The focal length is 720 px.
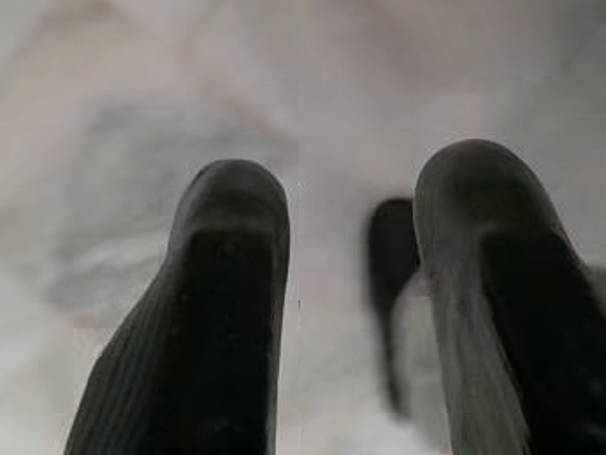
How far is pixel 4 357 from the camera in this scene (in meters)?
0.651

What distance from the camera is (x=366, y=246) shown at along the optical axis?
63.0 centimetres

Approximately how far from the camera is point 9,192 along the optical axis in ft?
2.077

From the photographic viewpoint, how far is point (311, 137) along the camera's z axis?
620mm

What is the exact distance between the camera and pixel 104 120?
24.51 inches

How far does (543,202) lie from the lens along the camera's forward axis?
86mm

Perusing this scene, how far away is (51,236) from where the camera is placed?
0.637 m

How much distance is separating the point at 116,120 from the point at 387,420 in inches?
14.06

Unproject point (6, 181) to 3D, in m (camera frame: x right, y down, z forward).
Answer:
(-0.265, -0.041, 0.632)

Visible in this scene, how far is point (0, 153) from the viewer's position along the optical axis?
2.064ft

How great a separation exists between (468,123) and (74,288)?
378 millimetres

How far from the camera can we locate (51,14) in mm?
612

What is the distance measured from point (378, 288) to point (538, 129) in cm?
19.8

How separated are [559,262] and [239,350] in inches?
1.28

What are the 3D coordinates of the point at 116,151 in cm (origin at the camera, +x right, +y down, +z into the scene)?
(-16.4, -6.7, 62.6)

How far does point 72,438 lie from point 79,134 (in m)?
0.594

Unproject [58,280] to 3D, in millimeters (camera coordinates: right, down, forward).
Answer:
(-218, 47, 642)

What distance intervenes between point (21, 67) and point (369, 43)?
1.011ft
